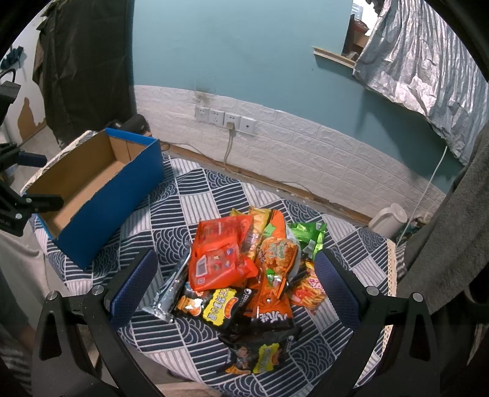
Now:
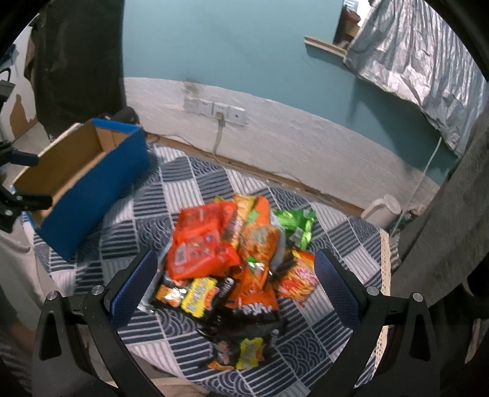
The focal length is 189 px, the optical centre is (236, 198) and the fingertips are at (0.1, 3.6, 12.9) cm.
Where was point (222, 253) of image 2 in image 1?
[242, 265]
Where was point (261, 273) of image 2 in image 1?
[278, 284]
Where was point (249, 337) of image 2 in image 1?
[267, 343]
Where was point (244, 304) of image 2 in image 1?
[261, 313]
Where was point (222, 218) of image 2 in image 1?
[240, 231]
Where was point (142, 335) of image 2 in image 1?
[161, 343]
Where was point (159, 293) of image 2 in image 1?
[181, 303]
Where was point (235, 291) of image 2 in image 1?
[252, 301]
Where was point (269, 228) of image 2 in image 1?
[287, 243]
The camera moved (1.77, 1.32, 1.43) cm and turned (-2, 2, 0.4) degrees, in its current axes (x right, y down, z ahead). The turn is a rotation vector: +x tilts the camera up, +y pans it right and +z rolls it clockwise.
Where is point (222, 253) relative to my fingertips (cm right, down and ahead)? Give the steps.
Match in image 1: (242, 265)
Lens distortion: small
With the camera's turn undone = (242, 265) rotated by (2, -2, -0.4) degrees = (236, 258)
Parallax in x = 236 − 222 = 14 px
Pixels from centre = 236 − 236 = 0 px
Depth = (focal length × move right − pixels from centre × move ahead) / parallax = (189 × 1.77 − 0 × 1.43) / 14 = (334.53 − 0) / 14 = 334.53 / 14 = 23.9 cm
Right of the camera ≈ -1.8 cm
Down from the camera ≈ 7.3 cm
From the fingertips = (right, down, depth) − fingertips = (-1.8, 7.3, 23.9) − (0.1, 3.6, 12.9) = (-1.9, 3.7, 11.0) cm
Between the fingers? no
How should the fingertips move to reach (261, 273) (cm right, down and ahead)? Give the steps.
Match in image 1: (278, 284)
Lens distortion: too large to triangulate
Depth ≈ 21.3 cm
Right of the camera ≈ 2.9 cm
Down from the camera ≈ 9.1 cm
From the fingertips = (right, down, depth) − fingertips = (2.9, 9.1, 21.3) − (0.1, 3.6, 12.9) = (2.8, 5.5, 8.4) cm
Between the fingers? no
